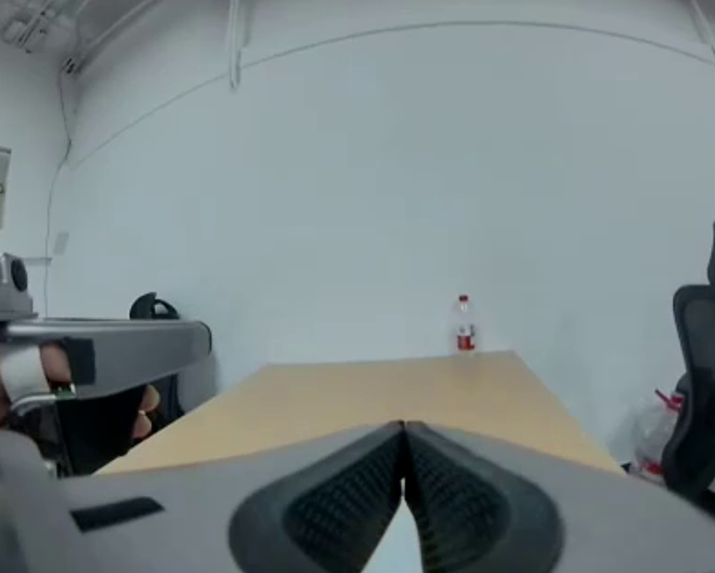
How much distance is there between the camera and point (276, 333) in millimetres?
1152

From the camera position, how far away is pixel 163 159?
126.2 centimetres

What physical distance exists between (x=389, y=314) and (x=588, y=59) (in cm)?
145.5

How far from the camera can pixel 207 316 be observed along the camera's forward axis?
1.24 meters

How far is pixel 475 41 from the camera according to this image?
865 millimetres

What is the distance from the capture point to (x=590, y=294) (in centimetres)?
83.4

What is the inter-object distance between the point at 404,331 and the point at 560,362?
25.51 inches

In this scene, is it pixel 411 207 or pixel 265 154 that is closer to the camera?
pixel 411 207

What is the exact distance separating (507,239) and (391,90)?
760 mm

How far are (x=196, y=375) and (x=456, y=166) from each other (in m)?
1.52

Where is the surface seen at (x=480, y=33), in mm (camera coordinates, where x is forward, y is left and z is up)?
(855, -481, 1103)

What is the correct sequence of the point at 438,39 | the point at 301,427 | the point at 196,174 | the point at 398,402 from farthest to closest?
the point at 196,174, the point at 438,39, the point at 398,402, the point at 301,427

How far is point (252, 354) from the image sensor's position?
1.19 meters

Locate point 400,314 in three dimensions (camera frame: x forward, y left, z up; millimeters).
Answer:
(1020, -159, -107)

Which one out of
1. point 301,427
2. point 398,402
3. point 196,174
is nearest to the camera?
point 301,427

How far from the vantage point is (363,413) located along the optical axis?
2.200 feet

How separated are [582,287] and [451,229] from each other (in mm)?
573

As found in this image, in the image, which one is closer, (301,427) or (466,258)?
(301,427)

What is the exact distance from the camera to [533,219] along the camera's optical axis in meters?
0.87

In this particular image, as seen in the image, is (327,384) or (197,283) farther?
(197,283)

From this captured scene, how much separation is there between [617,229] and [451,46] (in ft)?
3.39

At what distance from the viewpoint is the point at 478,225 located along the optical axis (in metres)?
0.93

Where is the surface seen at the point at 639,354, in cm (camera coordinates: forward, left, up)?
(78.3, -118.2, -30.3)
